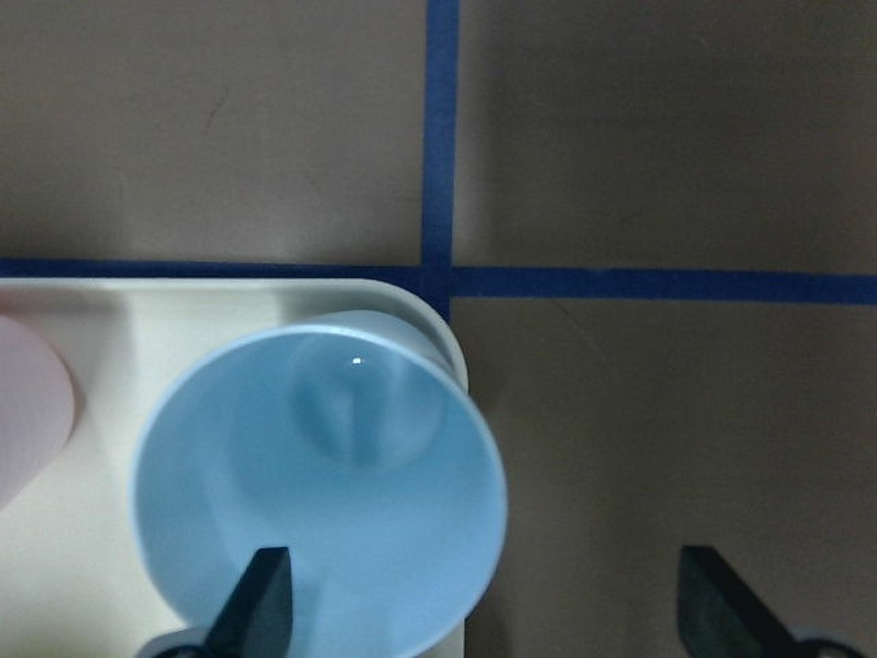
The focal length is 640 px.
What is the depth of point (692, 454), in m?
0.218
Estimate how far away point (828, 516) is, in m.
0.223
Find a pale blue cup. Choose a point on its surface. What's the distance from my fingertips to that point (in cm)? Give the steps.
Where the fingertips would meet: pixel (491, 559), depth ≈ 16.0 cm
Pale blue cup: pixel (324, 437), depth ≈ 21.2 cm
Forward = object depth − fingertip depth = 21.2 − 16.0 = 5.2 cm
Right of the fingertips ≈ -5.2 cm
Down from the fingertips ≈ -2.2 cm
Distance = √(forward² + right² + down²) = √(5.2² + (-5.2)² + (-2.2)²) = 7.7 cm
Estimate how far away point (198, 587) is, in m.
0.140
